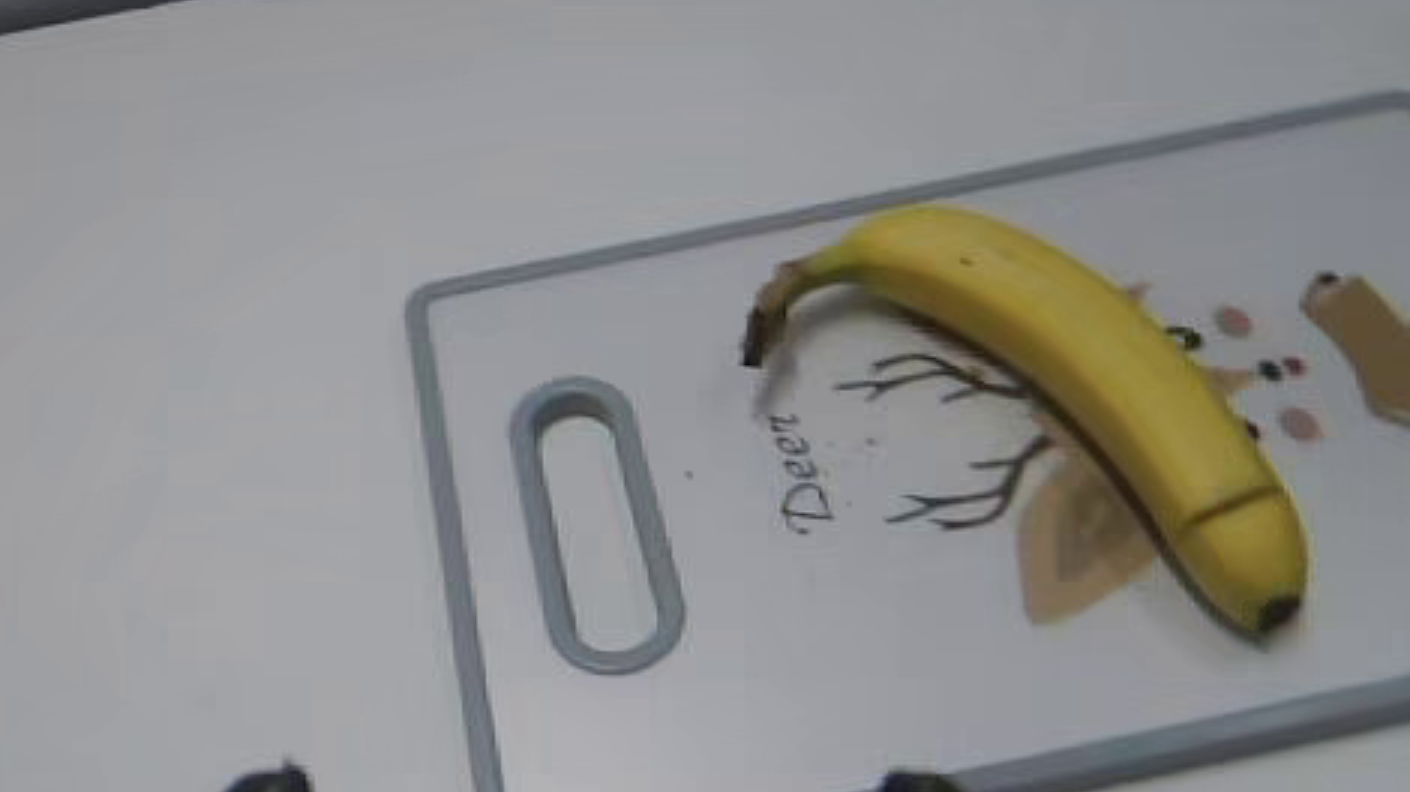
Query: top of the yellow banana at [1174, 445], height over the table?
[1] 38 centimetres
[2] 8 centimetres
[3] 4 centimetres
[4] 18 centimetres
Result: 3
